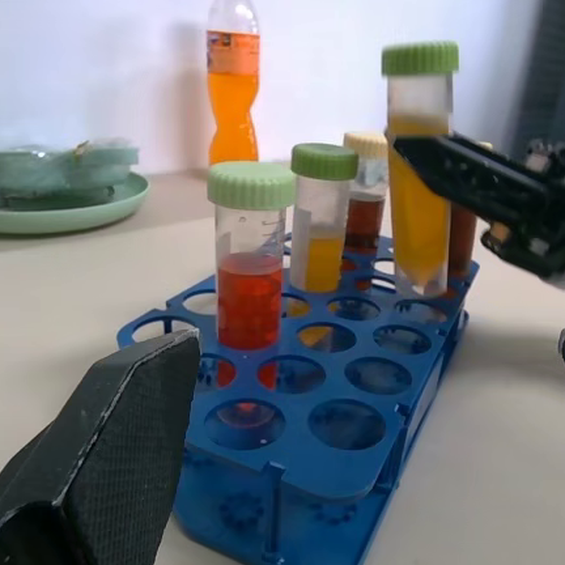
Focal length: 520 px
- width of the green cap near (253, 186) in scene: 32 mm
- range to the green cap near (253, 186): 189 mm
